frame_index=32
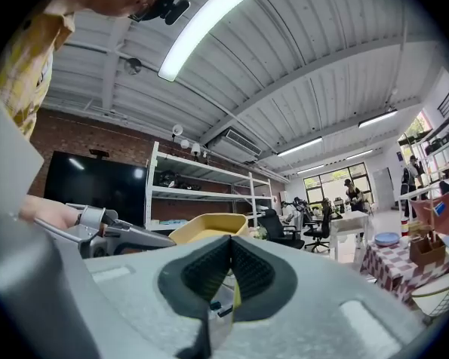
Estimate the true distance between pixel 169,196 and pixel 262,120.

Roughly 247 centimetres.

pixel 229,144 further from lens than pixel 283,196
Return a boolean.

False

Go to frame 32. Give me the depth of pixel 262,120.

Close to 232 centimetres.

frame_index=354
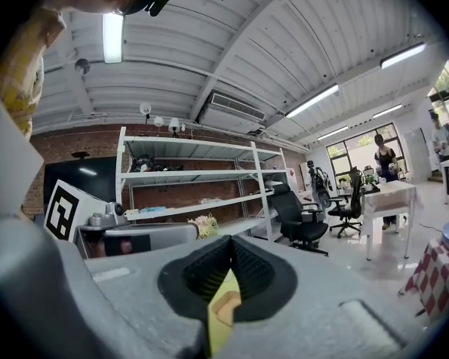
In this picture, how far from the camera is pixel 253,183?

286 centimetres or so.

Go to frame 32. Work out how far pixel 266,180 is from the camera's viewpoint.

The depth is 516 centimetres.

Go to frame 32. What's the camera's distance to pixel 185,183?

It's 153 centimetres away.

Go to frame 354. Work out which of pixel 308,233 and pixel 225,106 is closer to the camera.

Pixel 308,233 is closer.

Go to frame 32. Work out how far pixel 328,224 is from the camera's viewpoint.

About 196 centimetres.

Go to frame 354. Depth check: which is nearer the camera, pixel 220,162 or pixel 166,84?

Looks like pixel 166,84.

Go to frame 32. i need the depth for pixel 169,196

Depth: 185 centimetres.

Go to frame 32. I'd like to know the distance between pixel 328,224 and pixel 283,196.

Around 399 centimetres.

